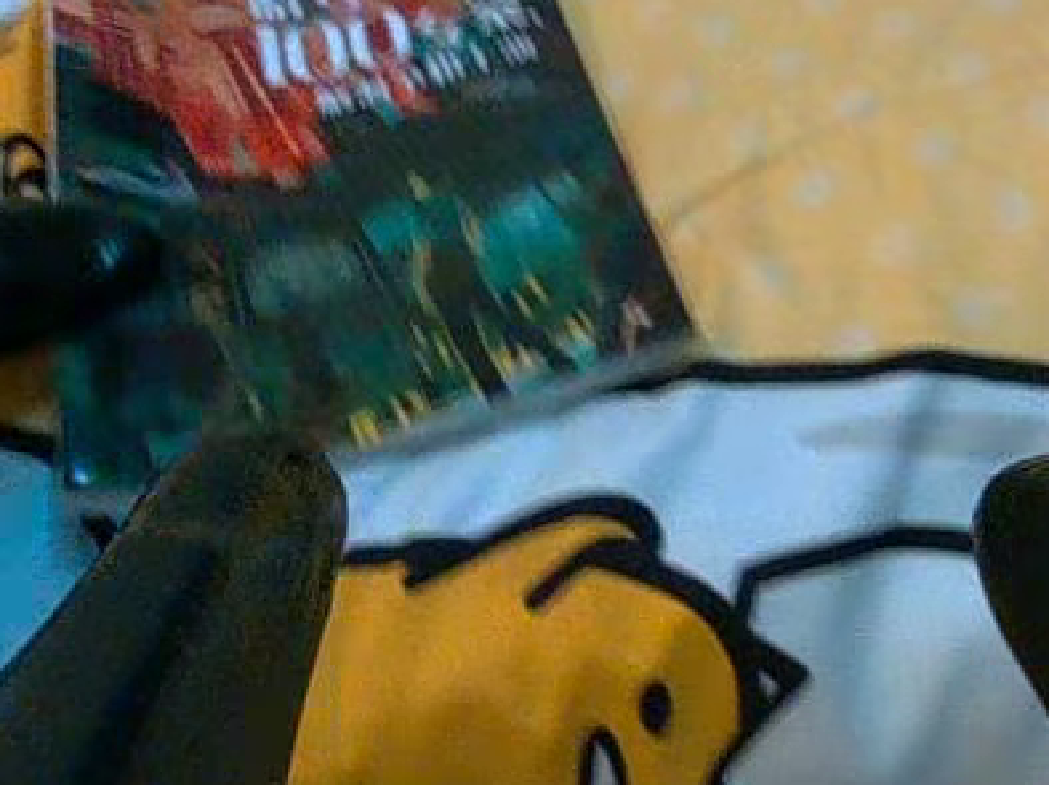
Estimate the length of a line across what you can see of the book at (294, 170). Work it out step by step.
Physical size ≈ 13.7 cm
Edge pixels: (51, 180), (620, 158)
Apparent size = √((620 − 51)² + (180 − 158)²) = 569 px
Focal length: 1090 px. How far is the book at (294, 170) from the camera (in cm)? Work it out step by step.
Depth = focal length × physical size / apparent size = 1090 × 13.7 / 569 = 26.2 cm
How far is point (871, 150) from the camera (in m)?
0.26
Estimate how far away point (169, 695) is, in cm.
6.4
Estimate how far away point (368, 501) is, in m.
0.24
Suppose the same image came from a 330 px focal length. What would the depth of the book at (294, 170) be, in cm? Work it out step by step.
Depth = focal length × physical size / apparent size = 330 × 13.7 / 569 = 7.9 cm
